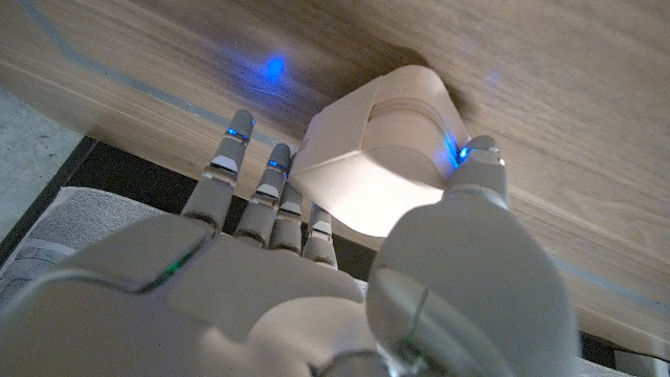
What depth would a depth sensor at the camera report for point <275, 102> (centimetres)? 18.5
Can you tell how far point <130, 52> is from the camera (centimetres)? 19.0
i need the depth for point <567, 120>
(in centimetres) 12.4
For point <571, 236> and point <602, 35>, which is farther from the camera? point <571, 236>
Point <130, 52> and point <144, 47>: distance (centimetres)? 2.4
So how far away from us is point <144, 47> in this picture (centimetres)? 17.9
Tell me if point <113, 108> is nearer to the camera than 16 centimetres. Return a boolean. false
